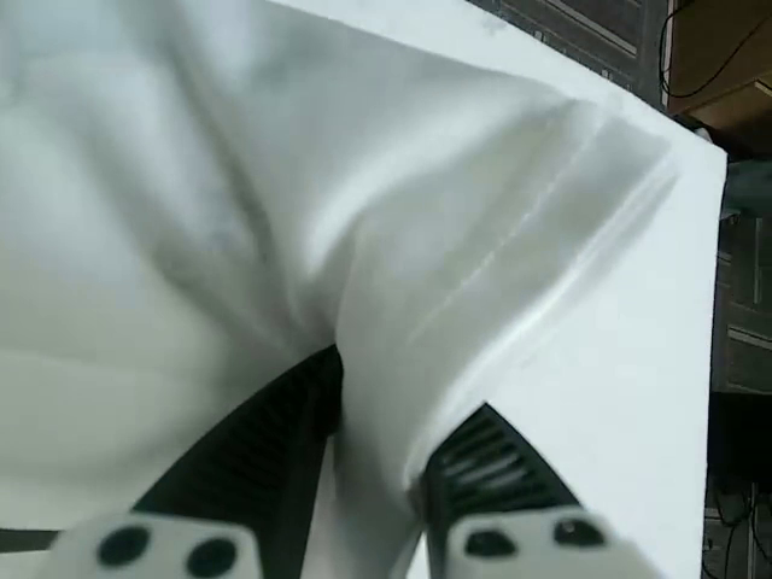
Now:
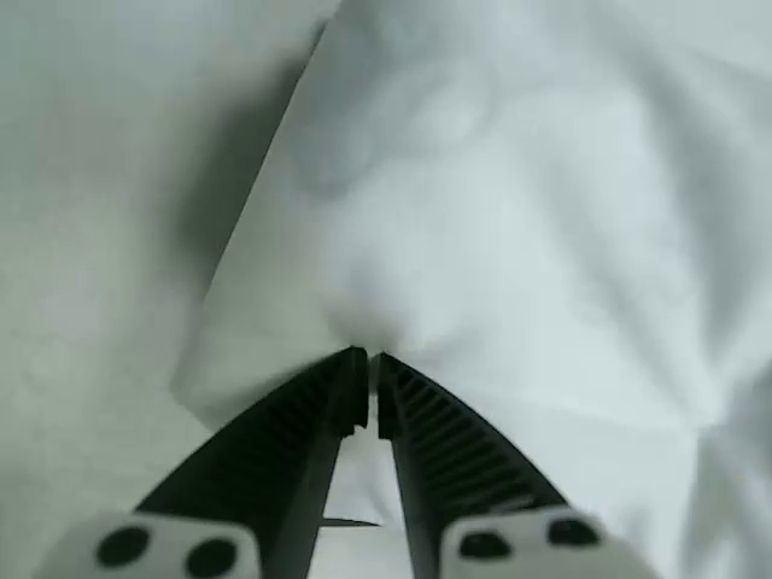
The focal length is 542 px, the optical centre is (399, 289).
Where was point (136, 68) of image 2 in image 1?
out of view
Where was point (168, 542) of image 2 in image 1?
on the gripper
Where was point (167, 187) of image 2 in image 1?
out of view
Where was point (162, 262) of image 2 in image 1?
out of view
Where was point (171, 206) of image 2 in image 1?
out of view
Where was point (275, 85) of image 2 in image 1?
out of view
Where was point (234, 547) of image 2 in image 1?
on the gripper
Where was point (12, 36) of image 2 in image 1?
out of view
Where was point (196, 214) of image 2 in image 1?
out of view
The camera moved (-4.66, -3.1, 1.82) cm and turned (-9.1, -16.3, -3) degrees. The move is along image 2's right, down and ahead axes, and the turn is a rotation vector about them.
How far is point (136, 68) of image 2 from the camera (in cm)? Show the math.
In image 1: out of view, so can't triangulate
Estimated depth ~ 19.4 cm
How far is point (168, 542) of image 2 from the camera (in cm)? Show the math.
In image 1: it moves with the camera, so can't triangulate
Estimated depth ~ 7.0 cm
